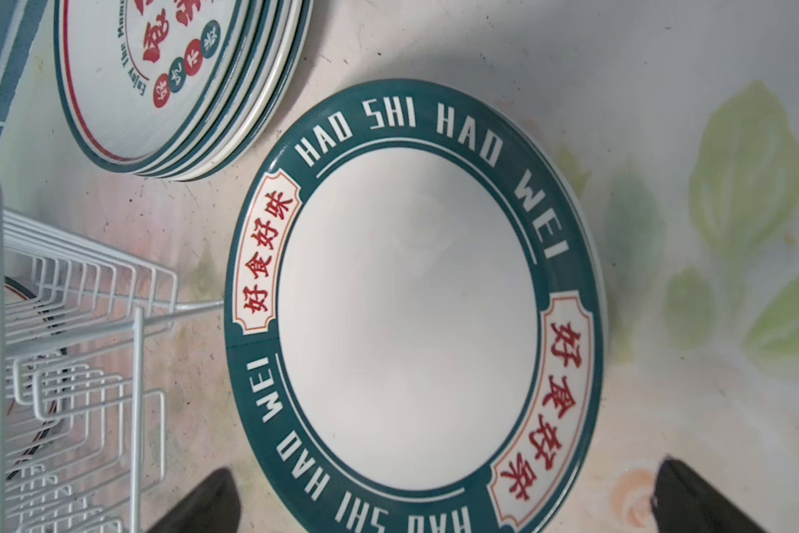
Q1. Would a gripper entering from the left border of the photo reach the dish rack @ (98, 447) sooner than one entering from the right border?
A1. yes

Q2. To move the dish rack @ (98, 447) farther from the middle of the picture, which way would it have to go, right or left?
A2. left

